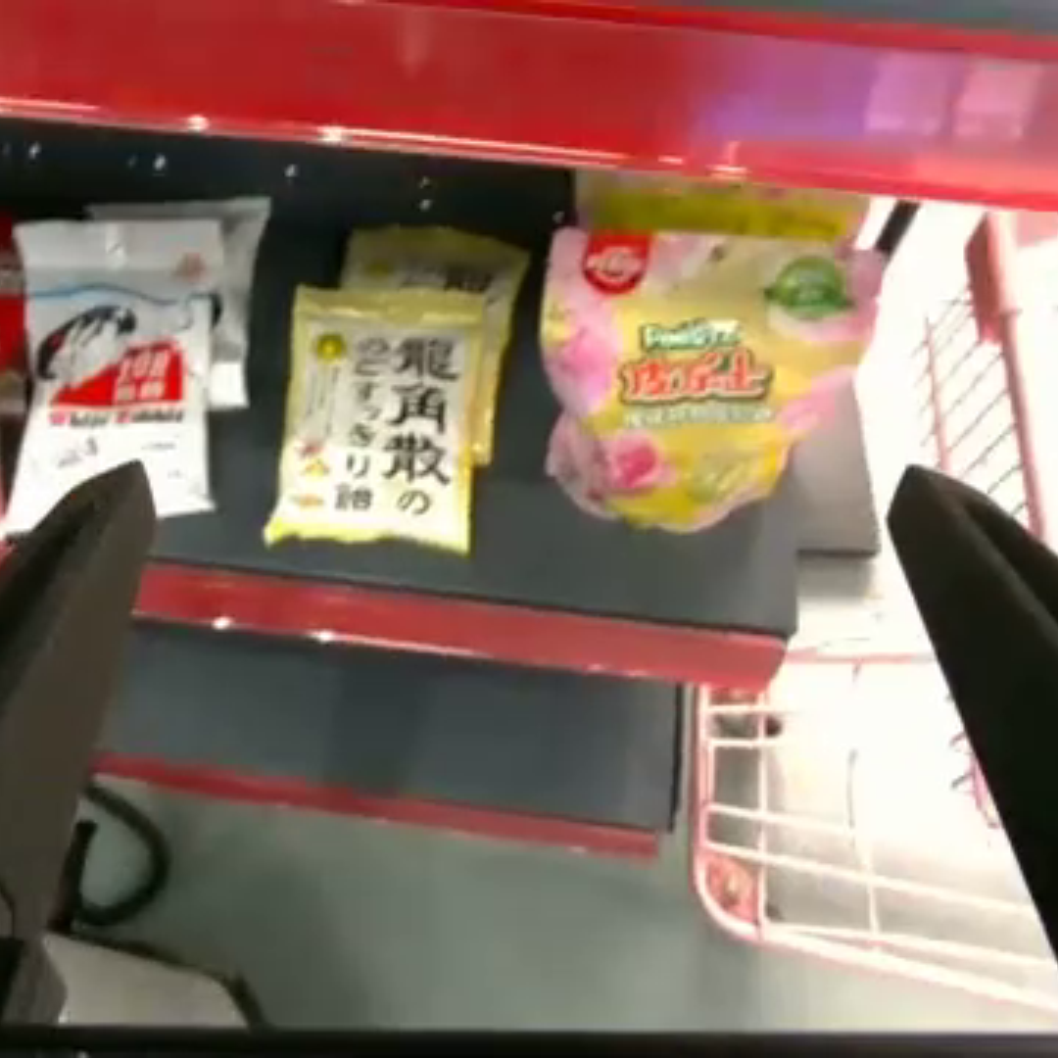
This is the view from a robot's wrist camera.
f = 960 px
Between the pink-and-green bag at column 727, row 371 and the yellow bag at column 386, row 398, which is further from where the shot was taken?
the yellow bag
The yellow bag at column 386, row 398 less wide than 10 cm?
no
